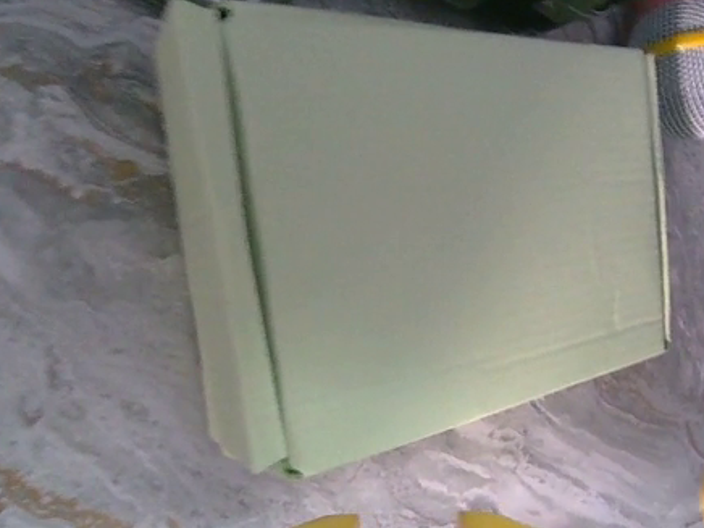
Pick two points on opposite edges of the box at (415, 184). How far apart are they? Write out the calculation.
Physical size: about 10.1 cm
Edge pixels: (401, 22), (438, 432)
Size in the image = sqrt((438 - 401)^2 + (432 - 22)^2) = 412 px
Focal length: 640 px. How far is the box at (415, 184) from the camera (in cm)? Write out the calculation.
Depth = focal length * physical size / size in the image = 640 * 10.1 / 412 = 15.7 cm
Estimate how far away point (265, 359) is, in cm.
13.7
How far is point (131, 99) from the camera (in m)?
0.16
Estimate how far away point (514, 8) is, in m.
0.21
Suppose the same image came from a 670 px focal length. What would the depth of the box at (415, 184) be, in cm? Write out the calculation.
Depth = focal length * physical size / size in the image = 670 * 10.1 / 412 = 16.4 cm
